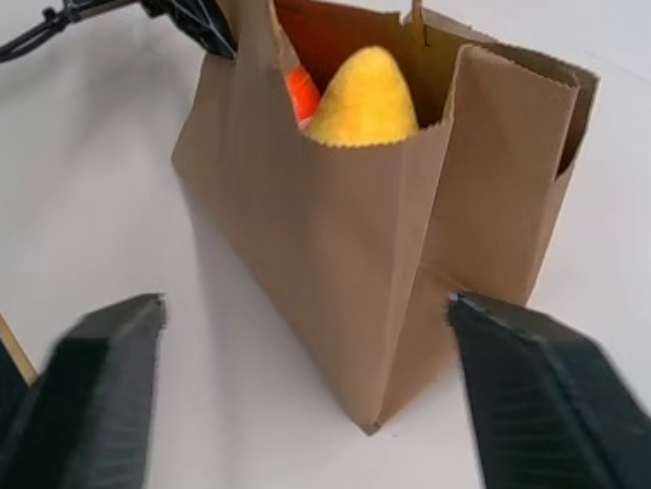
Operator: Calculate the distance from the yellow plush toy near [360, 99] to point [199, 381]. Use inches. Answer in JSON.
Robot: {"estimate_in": 5.4}
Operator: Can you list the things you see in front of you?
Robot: I see an open brown paper bag with a yellow rounded item and something orange-red inside, a white surface, dark gripper fingers, and a black device with cables at the top.
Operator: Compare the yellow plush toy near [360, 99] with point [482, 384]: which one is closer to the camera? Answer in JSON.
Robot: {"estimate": "point [482, 384]"}
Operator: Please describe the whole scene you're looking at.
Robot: A brown paper bag stands open on a white surface, with a rounded yellow item and something orange-red showing at its top. Two dark, blurry gripper fingers reach in from the lower left and lower right. Part of a black device with cables is visible at the upper left.
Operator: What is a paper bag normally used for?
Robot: It is normally used for holding and carrying items such as groceries or shopping.
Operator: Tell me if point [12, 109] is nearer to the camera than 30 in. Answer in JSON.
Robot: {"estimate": true}
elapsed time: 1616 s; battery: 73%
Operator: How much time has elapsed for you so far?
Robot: 1616 seconds
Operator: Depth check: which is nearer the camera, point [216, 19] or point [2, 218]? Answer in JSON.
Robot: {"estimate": "point [216, 19]"}
